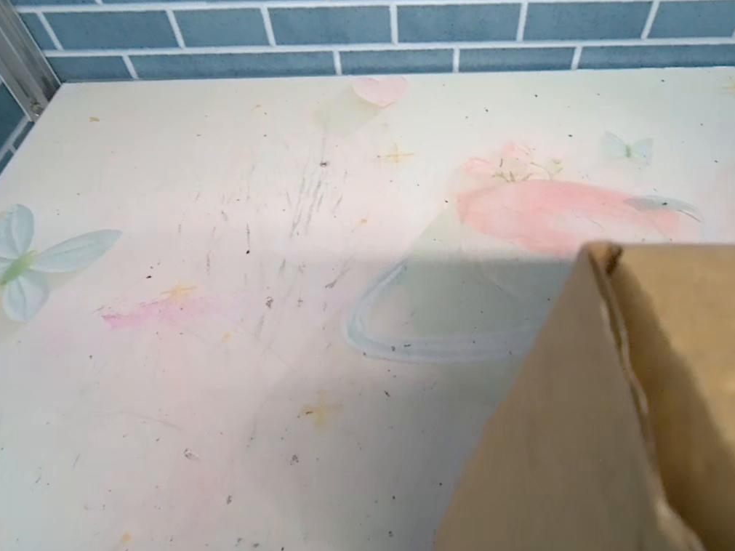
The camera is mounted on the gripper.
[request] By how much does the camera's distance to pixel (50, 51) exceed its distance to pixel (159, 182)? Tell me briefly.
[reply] Around 0.12 m deeper.
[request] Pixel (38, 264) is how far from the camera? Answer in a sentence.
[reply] It's about 0.39 m away.
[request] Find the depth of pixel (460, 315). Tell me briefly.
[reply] Close to 0.32 m.
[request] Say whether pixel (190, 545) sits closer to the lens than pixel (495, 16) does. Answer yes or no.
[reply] Yes.
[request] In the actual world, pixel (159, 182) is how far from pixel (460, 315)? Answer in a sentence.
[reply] They're about 0.27 m apart.
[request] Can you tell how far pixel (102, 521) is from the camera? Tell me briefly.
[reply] Close to 0.27 m.
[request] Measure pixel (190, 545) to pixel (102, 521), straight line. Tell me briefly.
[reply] Around 0.05 m.
